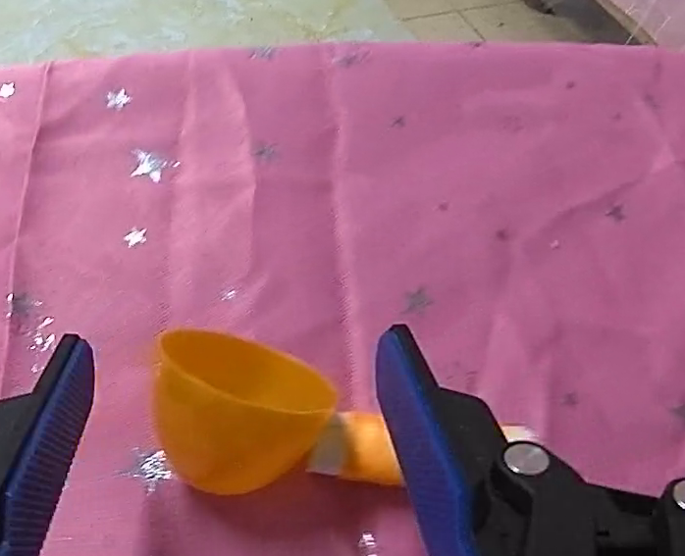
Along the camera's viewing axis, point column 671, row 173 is 9 in out.
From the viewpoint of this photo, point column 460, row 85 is 9 in away.
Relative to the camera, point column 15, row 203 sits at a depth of 6 in.
